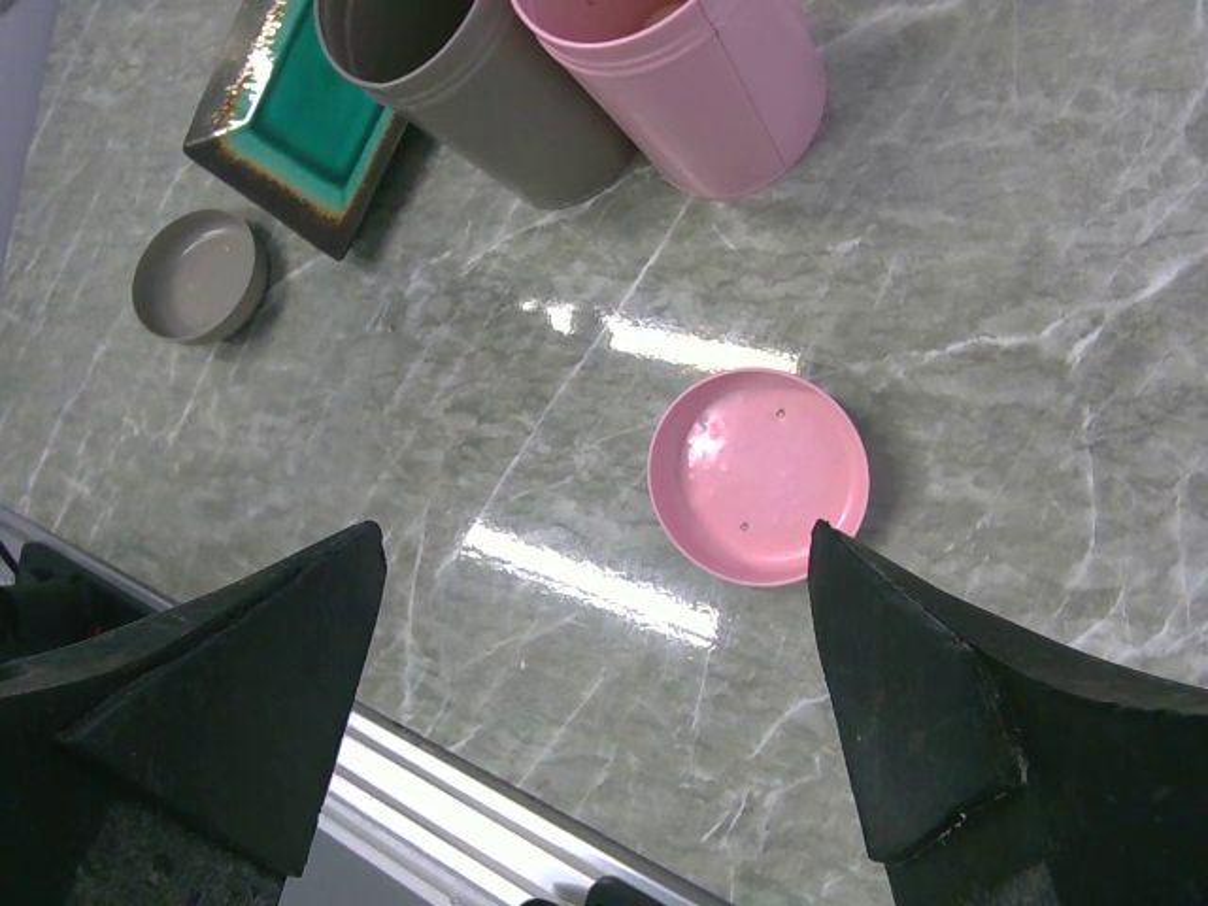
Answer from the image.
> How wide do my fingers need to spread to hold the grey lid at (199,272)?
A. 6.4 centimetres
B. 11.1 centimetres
B.
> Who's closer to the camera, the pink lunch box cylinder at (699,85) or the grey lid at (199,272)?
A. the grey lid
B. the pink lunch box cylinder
B.
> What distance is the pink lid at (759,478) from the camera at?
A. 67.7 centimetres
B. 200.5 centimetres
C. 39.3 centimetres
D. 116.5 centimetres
C.
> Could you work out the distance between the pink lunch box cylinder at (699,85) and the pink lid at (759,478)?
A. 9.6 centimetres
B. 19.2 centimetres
B.
